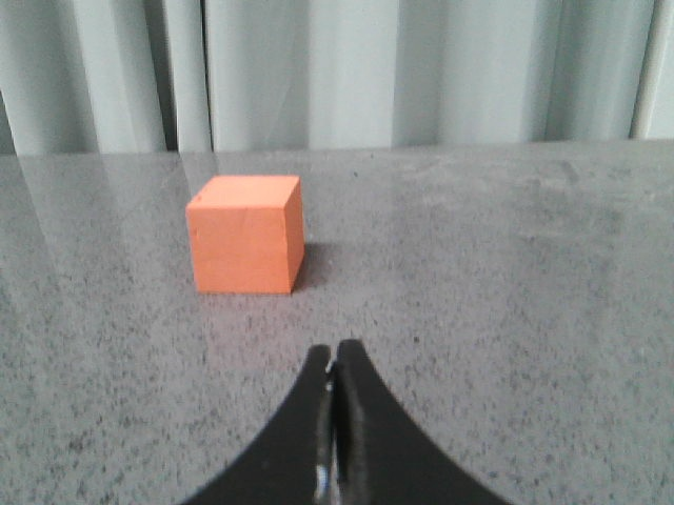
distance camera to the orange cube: 0.311m
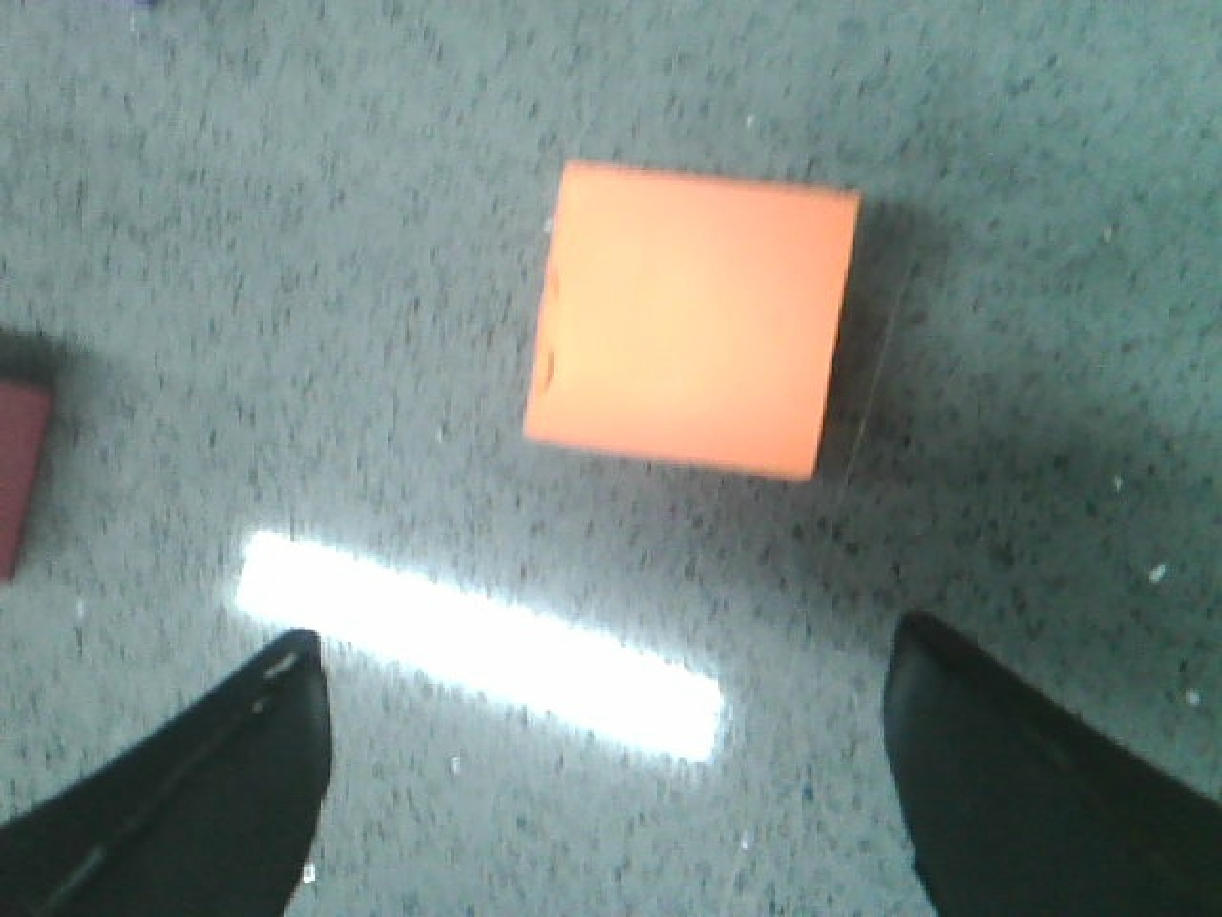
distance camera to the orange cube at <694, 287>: 0.194m
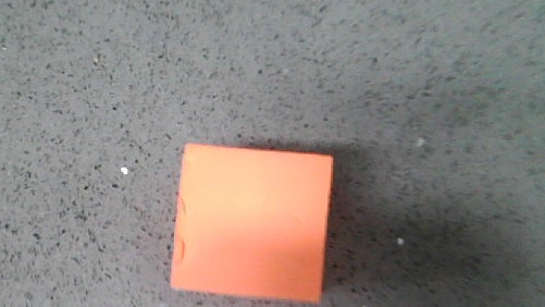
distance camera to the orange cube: 0.216m
